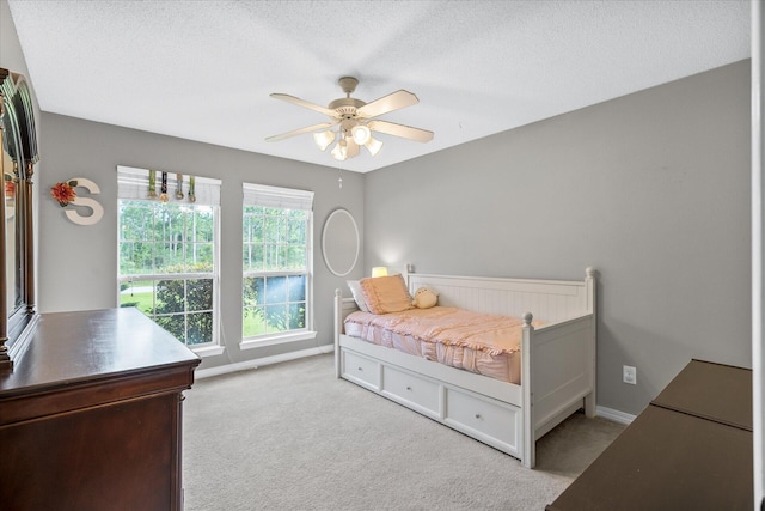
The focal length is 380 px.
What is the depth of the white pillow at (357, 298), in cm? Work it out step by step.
Endpoints: (352, 280), (363, 311)
True span: about 32.5 cm
Apparent span = sqrt((363 - 352)^2 + (311 - 280)^2) = 33 px
Depth = focal length * true span / apparent span = 380 * 32.5 / 33 = 374.2 cm
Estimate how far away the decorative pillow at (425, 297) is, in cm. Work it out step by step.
Endpoints: (413, 297), (438, 297)
True span: about 26.1 cm
Apparent span = 438 - 413 = 25 px
Depth = focal length * true span / apparent span = 380 * 26.1 / 25 = 396.7 cm
